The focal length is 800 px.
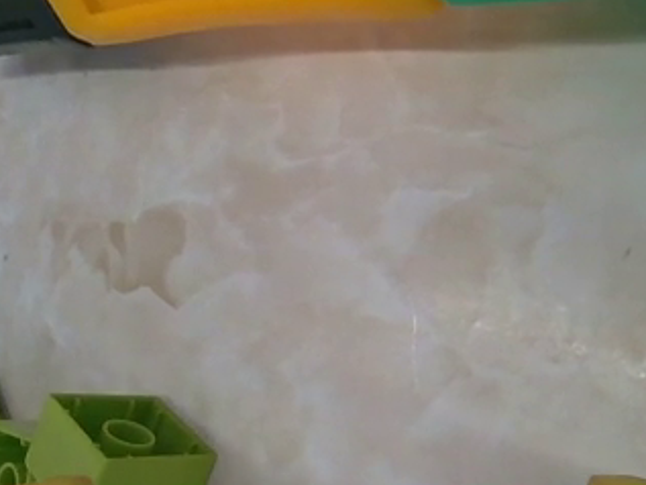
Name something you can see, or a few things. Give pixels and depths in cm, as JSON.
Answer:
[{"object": "table", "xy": [500, 288], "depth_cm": 15.2}]

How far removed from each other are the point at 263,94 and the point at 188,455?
9.2cm

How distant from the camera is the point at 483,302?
0.506ft

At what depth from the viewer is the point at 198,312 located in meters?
0.213

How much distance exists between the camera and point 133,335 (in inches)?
9.12

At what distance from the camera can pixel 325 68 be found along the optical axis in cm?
19.4

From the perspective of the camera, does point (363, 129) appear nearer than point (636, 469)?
No

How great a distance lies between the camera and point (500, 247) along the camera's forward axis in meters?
0.153

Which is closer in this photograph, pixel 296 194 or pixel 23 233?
pixel 296 194

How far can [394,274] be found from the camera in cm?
17.0

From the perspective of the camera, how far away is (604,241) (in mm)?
139

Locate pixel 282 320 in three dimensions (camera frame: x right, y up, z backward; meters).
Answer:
(-0.010, -0.018, -0.191)

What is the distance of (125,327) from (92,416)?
3.6cm

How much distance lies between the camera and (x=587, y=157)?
0.144 m

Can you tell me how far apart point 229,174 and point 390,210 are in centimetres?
5.7

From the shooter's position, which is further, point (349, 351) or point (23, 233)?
point (23, 233)

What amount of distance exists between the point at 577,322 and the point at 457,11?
7.2cm

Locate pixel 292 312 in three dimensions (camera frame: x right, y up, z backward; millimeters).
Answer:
(-7, -16, -189)
